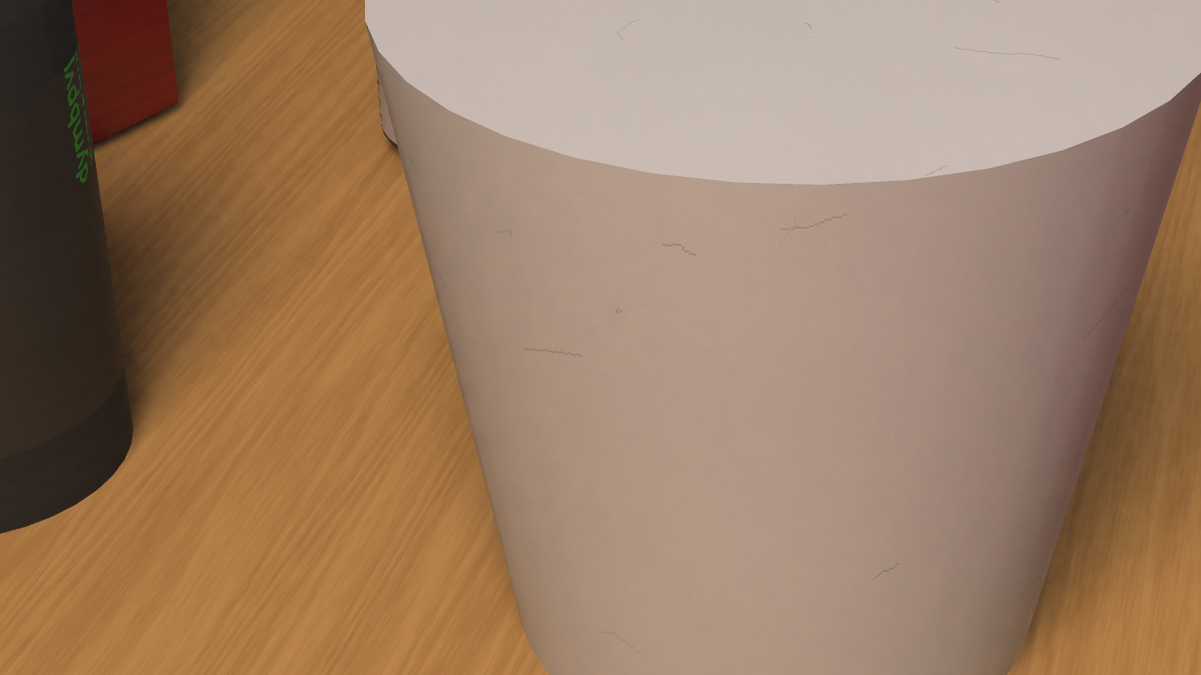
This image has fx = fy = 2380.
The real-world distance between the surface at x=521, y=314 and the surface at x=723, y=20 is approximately 0.049 m.
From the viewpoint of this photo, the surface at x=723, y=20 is 0.324 m away.
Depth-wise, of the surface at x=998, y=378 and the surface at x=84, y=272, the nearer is the surface at x=998, y=378.
